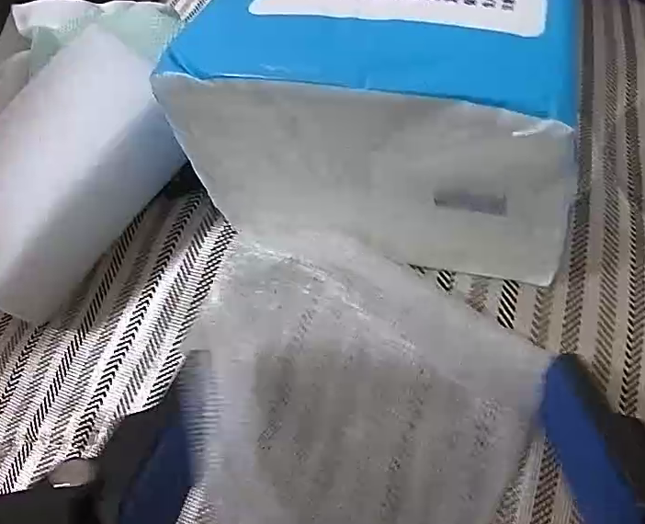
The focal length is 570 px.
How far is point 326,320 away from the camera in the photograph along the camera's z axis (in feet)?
0.461

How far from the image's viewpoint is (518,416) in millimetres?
117

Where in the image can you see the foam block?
[50, 178]

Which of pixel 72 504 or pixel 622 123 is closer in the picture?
pixel 72 504

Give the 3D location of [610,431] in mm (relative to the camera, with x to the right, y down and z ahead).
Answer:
(47, 29, 83)

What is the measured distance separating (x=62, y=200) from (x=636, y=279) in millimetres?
149

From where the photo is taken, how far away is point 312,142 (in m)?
0.113

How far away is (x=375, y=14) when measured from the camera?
0.107 meters

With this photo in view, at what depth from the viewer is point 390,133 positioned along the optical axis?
103 mm

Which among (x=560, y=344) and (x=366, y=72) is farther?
(x=560, y=344)

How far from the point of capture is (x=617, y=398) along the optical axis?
0.113 metres

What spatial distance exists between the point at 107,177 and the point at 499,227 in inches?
3.90

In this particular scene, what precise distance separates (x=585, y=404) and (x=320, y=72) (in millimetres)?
78

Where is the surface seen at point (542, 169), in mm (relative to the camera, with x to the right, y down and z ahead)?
(40, -17, 97)

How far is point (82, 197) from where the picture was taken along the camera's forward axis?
0.457 feet

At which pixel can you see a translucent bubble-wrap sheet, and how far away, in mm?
(363, 417), 125 mm

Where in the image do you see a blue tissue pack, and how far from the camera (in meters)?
(400, 4), 0.108 meters

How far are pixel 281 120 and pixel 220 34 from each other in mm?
25

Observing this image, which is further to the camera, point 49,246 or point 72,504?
point 49,246

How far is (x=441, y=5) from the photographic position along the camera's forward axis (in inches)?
4.16
